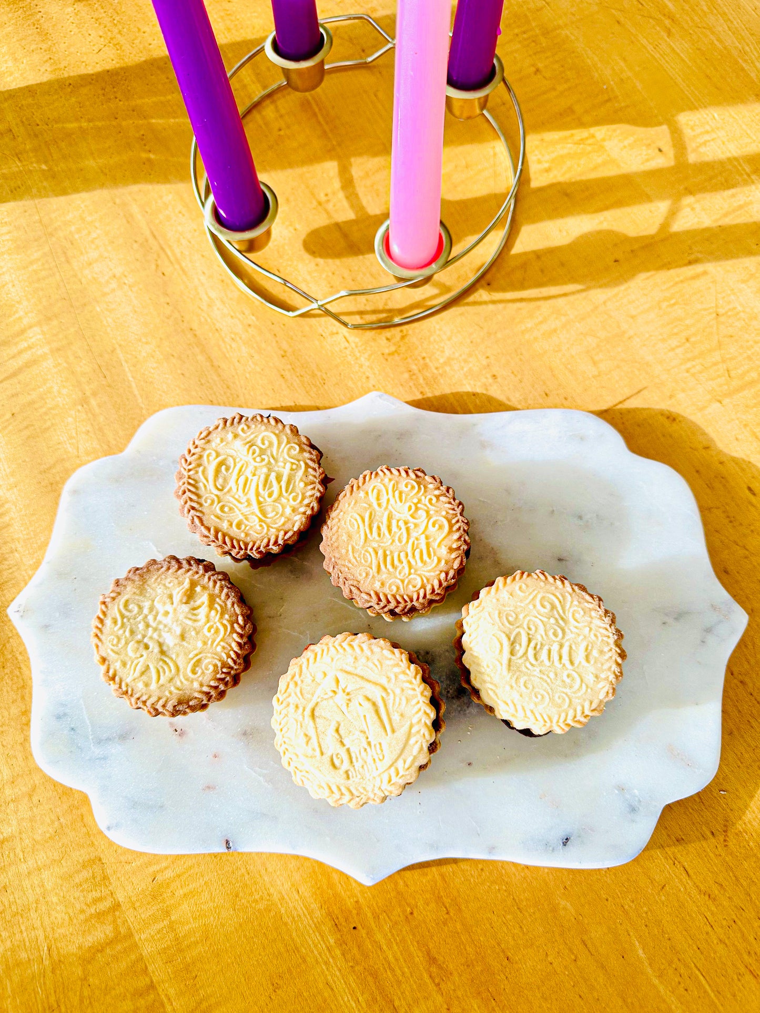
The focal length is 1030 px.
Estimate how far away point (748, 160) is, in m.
0.539
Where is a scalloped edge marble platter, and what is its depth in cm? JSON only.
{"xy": [297, 601], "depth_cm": 48.3}
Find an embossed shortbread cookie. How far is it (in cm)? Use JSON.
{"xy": [357, 718], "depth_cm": 44.1}
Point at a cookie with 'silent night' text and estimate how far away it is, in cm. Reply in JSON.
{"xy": [396, 541], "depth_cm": 45.5}
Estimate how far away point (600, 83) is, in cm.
54.8
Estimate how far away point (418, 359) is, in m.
0.520
